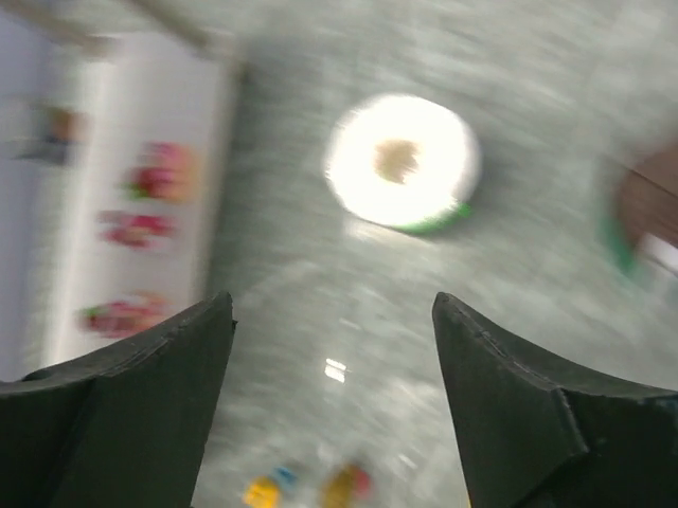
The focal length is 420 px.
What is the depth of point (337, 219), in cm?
43.7
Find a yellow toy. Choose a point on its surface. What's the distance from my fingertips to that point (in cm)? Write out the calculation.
Where the fingertips would meet: pixel (331, 303), depth ≈ 14.9 cm
Yellow toy: pixel (265, 487), depth ≈ 41.1 cm
Ahead = object depth - fingertip depth = 41.1 - 14.9 = 26.2 cm
Right of the fingertips ≈ -7.6 cm
Down from the fingertips ≈ 21.6 cm
Total distance = √(ahead² + right² + down²) = √(26.2² + (-7.6)² + 21.6²) = 34.8 cm
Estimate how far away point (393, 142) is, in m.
0.31
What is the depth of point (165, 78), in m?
0.45
